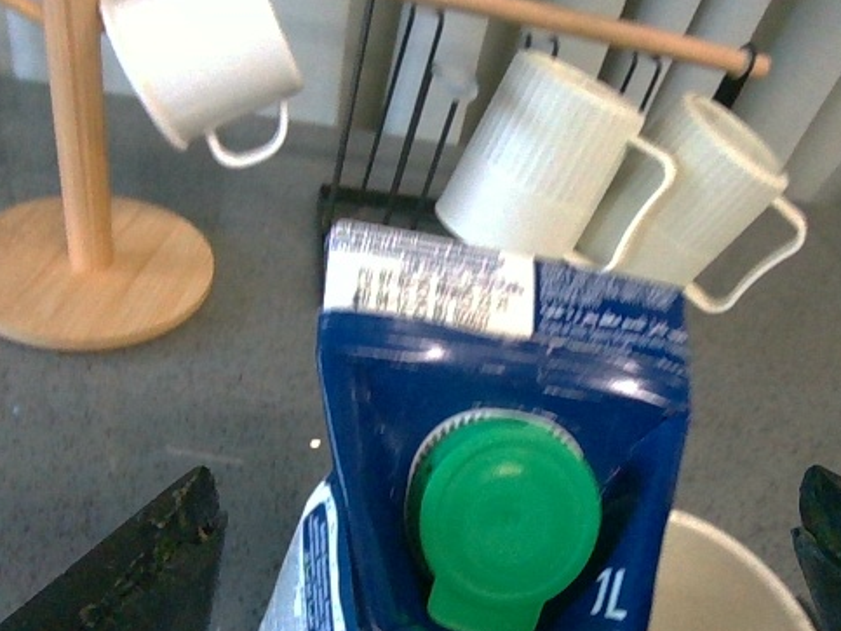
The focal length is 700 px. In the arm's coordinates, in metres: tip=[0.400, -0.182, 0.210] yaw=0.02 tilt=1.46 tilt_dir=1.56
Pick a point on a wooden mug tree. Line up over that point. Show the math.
Wooden mug tree: pixel (79, 236)
Where the gripper would land: (496, 478)
Offset right in the picture: about -0.159 m
Offset up in the picture: about 0.244 m
Picture right, in the arm's axes = (cos(yaw), sin(yaw)) = (cos(0.02), sin(0.02)) = (1.000, 0.020)
Picture up, in the arm's axes = (-sin(yaw), cos(yaw)) = (-0.020, 1.000)
Move = offset right * picture right + offset up * picture up = -0.159 * (1.000, 0.020) + 0.244 * (-0.020, 1.000) = (-0.164, 0.241) m
Goal = tip + move = (0.400, -0.182) + (-0.164, 0.241) = (0.236, 0.059) m
Distance to move = sqrt((-0.164)^2 + 0.241^2) = 0.292 m
Already lined up (within 0.02 m)? 0.292 >= 0.02, so no
